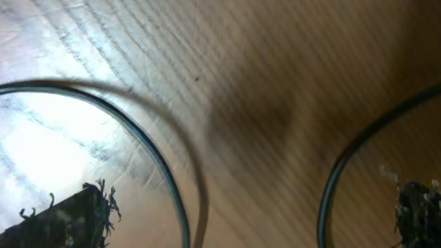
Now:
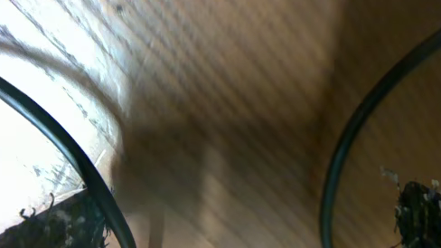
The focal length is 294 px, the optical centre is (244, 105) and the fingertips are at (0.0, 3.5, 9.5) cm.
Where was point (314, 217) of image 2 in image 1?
[316, 215]
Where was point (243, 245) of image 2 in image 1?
[262, 245]
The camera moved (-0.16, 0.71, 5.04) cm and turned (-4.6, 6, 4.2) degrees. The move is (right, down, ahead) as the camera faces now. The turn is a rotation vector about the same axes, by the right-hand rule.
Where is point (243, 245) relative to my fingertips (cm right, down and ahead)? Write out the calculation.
Match in image 1: (262, 245)
Lens distortion: small
Without the rotation = (262, 245) rotated by (4.6, -6, -4.2) degrees = (240, 216)
Parallax in y = 216 - 245 = -29 px
Pixels from centre = 216 - 105 = 111 px
Depth = (focal length · move down - pixels from centre · move ahead) / parallax = (294 · 0.71 - 111 · 5.04) / (-29) = (208.74 - 559.44) / (-29) = -350.7 / (-29) = 12.1 cm
Right of the camera = (x - centre x) · depth / focal length = (243 - 244) · 12.1 / 294 = 0.0 cm
Down from the camera = (y - centre y) · depth / focal length = (245 - 105) · 12.1 / 294 = 5.8 cm
From the fingertips = (right, down, depth) - fingertips = (0.0, 5.8, 12.1) - (0.0, 3.5, 9.5) = (0.0, 2.3, 2.6) cm
Between the fingers? no
